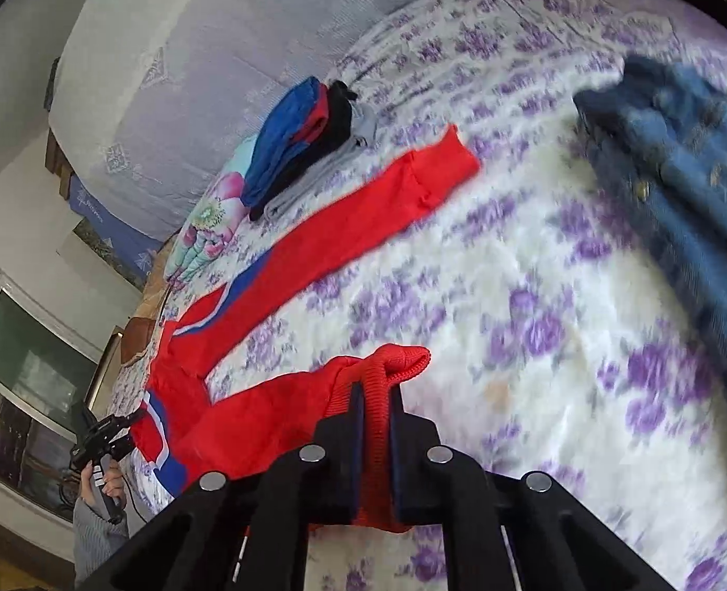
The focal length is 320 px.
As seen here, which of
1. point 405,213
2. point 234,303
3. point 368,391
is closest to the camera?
point 368,391

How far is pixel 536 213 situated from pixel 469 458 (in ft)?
0.52

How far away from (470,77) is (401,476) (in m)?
0.54

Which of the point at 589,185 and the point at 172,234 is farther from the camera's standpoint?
the point at 172,234

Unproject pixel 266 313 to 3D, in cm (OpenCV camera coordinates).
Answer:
(-10.8, 2.0, 34.9)

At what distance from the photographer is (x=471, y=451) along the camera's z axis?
0.12 m

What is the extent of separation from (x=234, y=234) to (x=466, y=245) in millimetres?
645

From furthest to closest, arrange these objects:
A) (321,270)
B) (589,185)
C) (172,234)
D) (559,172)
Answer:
(172,234), (321,270), (559,172), (589,185)

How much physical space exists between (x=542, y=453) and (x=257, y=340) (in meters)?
0.30

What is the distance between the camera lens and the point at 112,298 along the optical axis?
1.60 metres

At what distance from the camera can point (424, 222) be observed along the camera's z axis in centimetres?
25.5

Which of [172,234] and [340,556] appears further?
[172,234]

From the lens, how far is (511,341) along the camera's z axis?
0.14 metres

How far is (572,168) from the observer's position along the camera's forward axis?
17.3cm

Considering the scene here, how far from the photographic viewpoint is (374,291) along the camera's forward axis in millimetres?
248

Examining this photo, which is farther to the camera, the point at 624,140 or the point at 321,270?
the point at 321,270

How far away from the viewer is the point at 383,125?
0.50 m

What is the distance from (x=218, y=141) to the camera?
917 mm

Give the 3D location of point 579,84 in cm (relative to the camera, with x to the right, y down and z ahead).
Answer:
(21.5, -21.9, 21.9)

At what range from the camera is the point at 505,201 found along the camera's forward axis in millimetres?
201

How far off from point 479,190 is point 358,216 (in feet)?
0.41

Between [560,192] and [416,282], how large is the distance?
0.383 ft

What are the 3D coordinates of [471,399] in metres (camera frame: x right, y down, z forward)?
(0.050, 0.047, 0.137)
